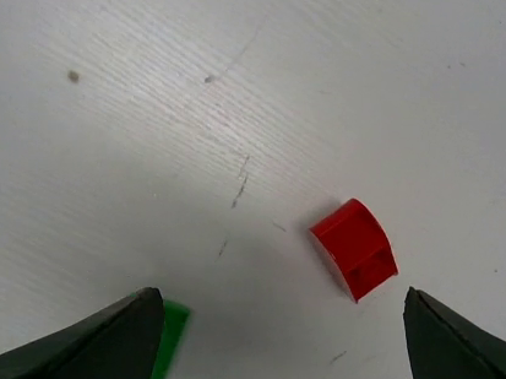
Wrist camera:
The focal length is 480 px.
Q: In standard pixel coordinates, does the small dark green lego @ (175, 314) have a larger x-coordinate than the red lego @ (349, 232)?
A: No.
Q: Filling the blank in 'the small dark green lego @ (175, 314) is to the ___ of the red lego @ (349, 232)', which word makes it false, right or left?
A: Right.
